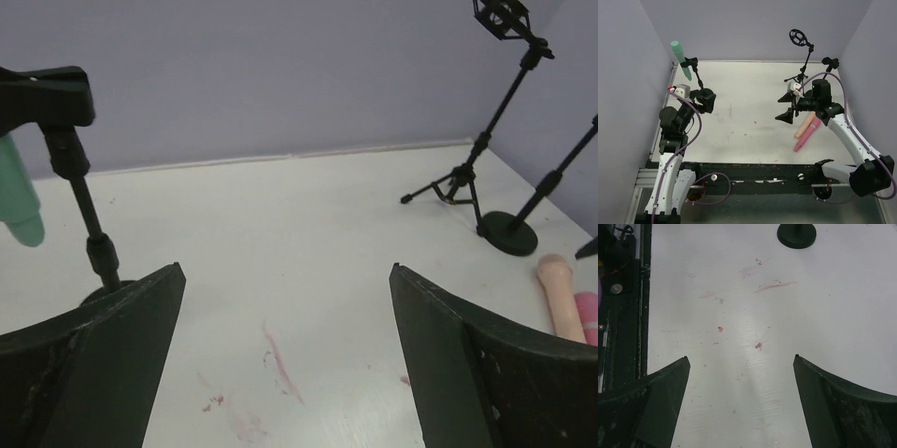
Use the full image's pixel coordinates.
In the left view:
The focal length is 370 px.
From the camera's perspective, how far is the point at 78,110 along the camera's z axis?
0.788ft

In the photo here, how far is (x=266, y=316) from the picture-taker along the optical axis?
48.6 centimetres

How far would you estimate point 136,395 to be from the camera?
0.108m

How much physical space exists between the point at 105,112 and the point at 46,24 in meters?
0.132

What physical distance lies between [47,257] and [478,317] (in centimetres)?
55.3

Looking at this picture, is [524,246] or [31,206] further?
[524,246]

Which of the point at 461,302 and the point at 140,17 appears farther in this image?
the point at 140,17

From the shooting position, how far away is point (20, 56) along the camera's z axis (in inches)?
18.67

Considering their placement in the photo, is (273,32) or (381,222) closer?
(273,32)

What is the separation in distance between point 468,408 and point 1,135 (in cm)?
28.8

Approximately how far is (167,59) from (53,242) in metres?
0.312

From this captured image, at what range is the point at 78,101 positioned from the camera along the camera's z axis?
0.776 ft

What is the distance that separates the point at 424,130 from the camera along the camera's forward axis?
2.891ft

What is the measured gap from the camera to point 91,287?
0.467 metres

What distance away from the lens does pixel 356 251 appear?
1.959 feet

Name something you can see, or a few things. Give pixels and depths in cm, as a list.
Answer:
- round-base stand (510, 233): 68.1 cm
- tripod stand (487, 140): 60.8 cm

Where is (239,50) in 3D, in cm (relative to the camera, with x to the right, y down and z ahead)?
(-9.8, -28.3, 57.6)

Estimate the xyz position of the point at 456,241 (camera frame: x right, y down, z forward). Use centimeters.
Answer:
(28.1, 2.3, 66.1)
